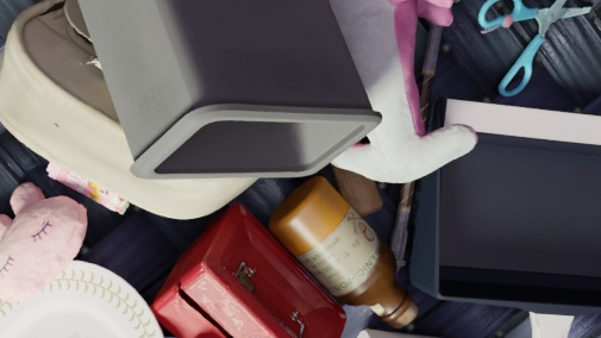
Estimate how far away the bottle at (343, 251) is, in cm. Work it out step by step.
Edge pixels: (288, 195), (411, 324)
Actual size ≈ 16.2 cm
Apparent size = sqrt((411 - 288)^2 + (324 - 195)^2) = 178 px
Focal length ≈ 1090 px
Depth = focal length * actual size / apparent size = 1090 * 16.2 / 178 = 99.2 cm
